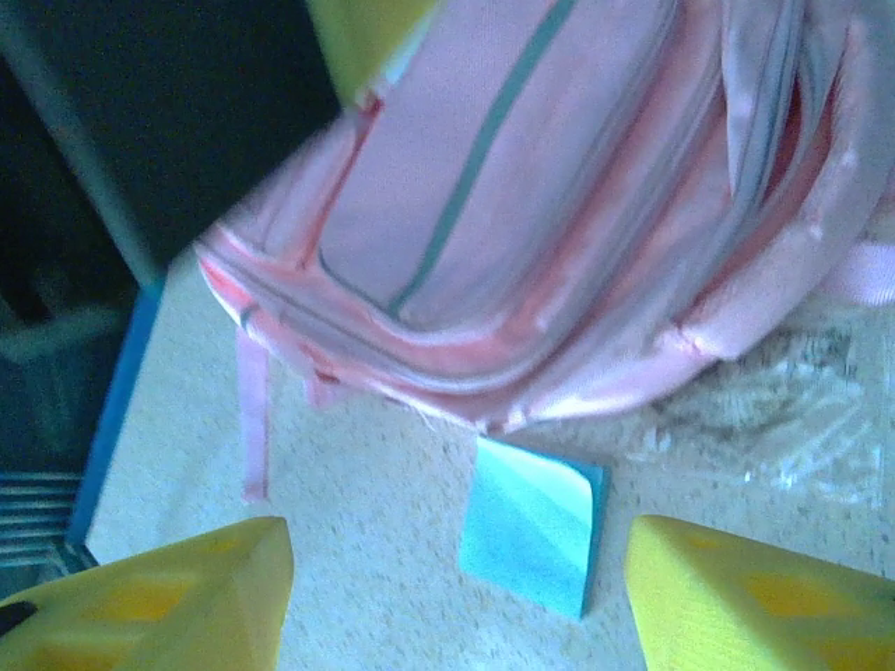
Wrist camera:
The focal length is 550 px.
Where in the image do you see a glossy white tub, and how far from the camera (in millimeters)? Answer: I don't see a glossy white tub.
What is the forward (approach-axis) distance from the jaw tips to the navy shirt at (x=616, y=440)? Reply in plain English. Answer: I can't tell, because I don't see any navy shirt.
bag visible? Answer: Yes
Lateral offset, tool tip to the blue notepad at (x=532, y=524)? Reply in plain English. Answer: I'd say 42 millimeters right.
